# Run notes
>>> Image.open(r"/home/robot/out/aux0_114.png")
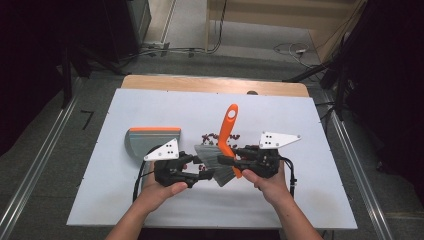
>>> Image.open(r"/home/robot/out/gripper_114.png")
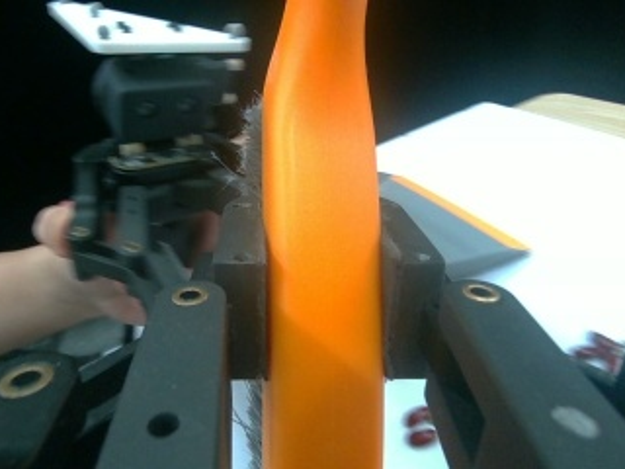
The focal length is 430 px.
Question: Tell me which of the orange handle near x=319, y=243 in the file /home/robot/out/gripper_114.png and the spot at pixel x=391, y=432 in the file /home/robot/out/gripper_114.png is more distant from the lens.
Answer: The spot at pixel x=391, y=432 in the file /home/robot/out/gripper_114.png

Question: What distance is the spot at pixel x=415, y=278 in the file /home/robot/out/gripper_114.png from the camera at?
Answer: 8.0 centimeters

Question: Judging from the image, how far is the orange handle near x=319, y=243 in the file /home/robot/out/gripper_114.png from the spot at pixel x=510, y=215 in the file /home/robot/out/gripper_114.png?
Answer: 33.6 centimeters

